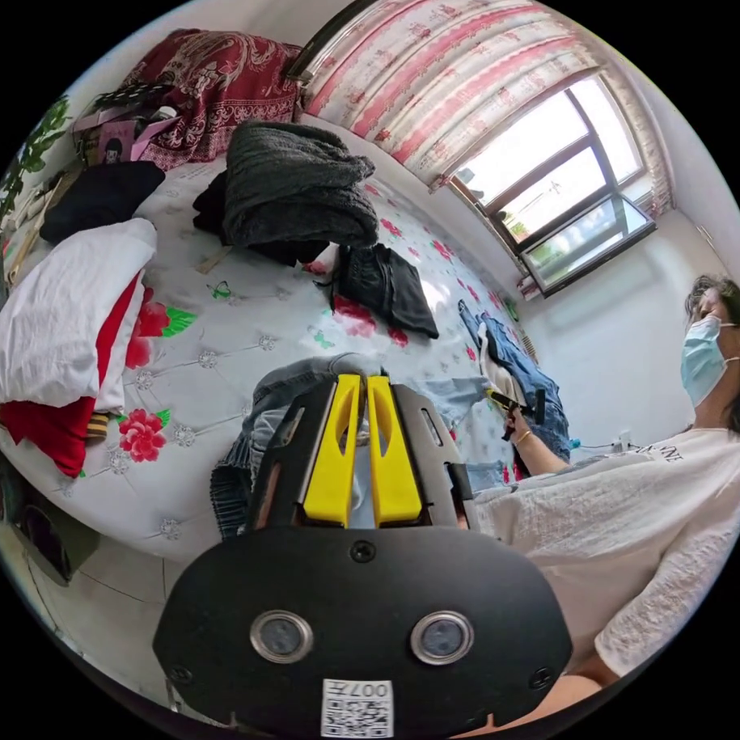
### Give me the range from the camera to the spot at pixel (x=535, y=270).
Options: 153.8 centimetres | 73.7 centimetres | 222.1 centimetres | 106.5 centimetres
153.8 centimetres

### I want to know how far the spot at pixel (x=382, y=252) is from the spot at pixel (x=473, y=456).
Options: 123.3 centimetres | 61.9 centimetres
61.9 centimetres

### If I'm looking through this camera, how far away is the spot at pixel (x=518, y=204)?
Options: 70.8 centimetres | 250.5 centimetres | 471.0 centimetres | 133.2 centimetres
133.2 centimetres

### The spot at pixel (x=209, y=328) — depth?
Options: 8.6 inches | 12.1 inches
12.1 inches

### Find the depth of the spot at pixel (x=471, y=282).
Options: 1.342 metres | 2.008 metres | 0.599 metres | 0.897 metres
1.342 metres

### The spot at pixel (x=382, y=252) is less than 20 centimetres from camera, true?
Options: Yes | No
No

